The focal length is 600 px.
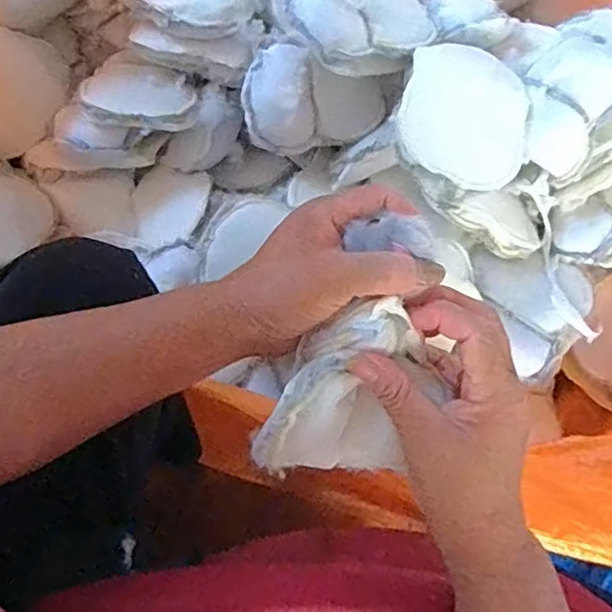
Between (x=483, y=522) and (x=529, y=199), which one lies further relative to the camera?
(x=529, y=199)

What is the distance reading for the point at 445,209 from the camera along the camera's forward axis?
69.3 cm

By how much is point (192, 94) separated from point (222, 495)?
0.501 m

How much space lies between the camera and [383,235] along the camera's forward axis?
337 mm

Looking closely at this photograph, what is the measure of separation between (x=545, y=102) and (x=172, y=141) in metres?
0.442

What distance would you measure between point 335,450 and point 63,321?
179mm

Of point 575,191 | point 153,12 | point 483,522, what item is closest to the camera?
point 483,522

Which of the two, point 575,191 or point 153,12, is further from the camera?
point 575,191

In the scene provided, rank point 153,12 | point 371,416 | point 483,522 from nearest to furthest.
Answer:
point 483,522, point 371,416, point 153,12

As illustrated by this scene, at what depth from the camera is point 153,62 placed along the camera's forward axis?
25.95 inches

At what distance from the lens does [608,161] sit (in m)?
0.664

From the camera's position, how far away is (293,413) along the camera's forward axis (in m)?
0.328

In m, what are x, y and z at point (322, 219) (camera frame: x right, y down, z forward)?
(0.008, -0.052, 0.346)

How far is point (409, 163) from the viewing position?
629 millimetres

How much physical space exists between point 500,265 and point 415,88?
0.243 metres

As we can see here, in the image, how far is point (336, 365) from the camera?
341 mm

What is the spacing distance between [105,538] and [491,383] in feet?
0.940

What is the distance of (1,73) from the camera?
73.6cm

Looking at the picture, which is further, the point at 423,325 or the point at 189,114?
the point at 189,114

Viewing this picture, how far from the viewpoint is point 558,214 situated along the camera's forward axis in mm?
734

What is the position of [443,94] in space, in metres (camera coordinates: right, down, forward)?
(0.145, -0.231, 0.639)

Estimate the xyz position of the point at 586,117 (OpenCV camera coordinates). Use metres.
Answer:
(0.284, -0.198, 0.629)
